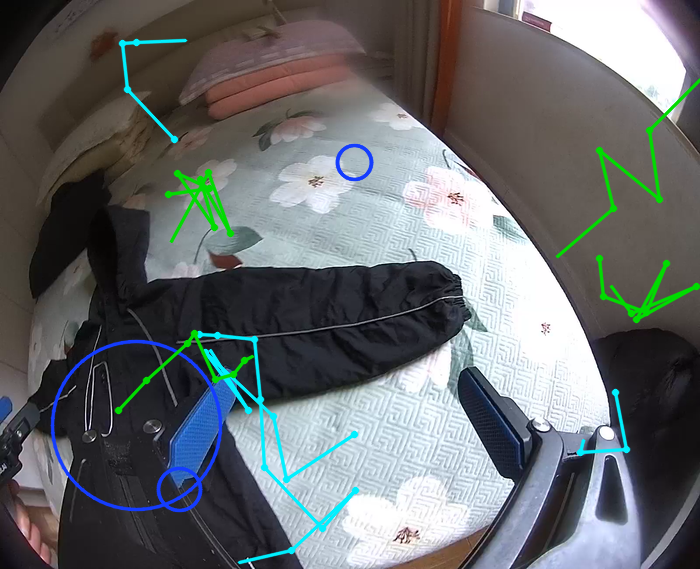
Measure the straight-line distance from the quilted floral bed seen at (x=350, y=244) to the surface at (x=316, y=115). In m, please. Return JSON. {"value_m": 0.560}
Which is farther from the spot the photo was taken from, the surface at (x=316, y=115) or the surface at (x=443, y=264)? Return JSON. {"value": "surface at (x=316, y=115)"}
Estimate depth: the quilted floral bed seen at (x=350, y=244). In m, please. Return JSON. {"value_m": 0.502}
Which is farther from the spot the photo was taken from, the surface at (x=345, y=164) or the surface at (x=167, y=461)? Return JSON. {"value": "surface at (x=345, y=164)"}
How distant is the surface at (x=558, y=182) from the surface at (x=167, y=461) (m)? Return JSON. {"value_m": 1.345}
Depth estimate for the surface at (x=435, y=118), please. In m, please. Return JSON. {"value_m": 1.315}
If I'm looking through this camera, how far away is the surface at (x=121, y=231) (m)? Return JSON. {"value_m": 0.450}
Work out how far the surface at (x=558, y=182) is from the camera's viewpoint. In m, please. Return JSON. {"value_m": 0.829}
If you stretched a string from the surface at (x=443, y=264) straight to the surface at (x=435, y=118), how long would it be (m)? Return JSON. {"value_m": 1.341}
